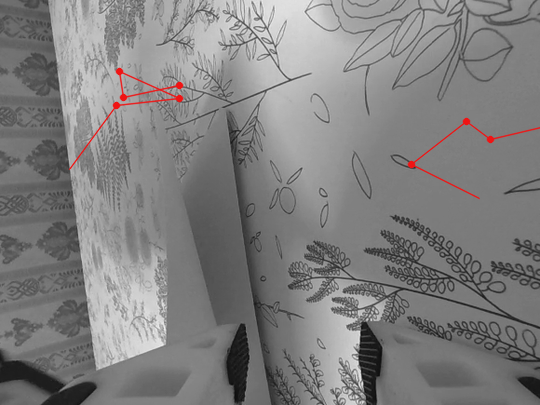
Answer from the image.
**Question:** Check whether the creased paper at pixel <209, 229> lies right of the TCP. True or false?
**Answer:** false

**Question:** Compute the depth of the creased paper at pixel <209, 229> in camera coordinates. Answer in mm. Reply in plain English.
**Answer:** 153 millimeters, roughly.

